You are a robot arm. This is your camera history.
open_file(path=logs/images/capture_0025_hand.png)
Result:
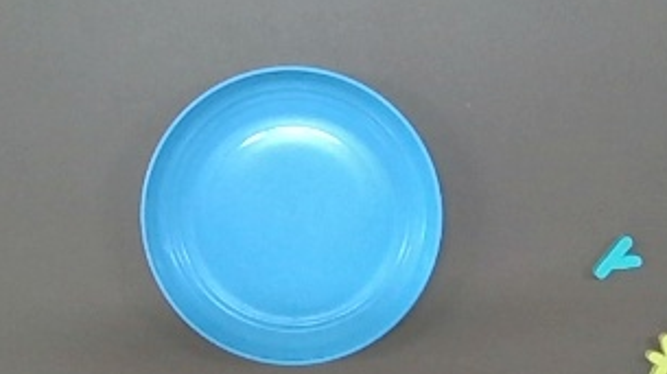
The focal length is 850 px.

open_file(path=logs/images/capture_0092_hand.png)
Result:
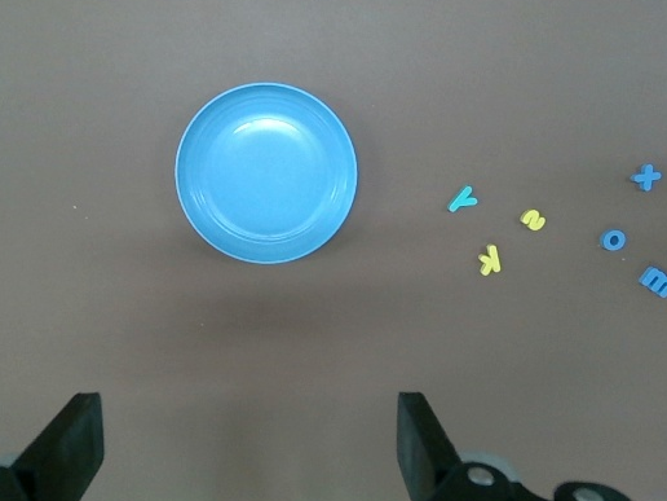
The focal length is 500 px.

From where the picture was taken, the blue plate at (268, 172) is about 56.3 cm away.
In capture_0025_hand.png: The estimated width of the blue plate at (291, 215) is 19.8 cm.
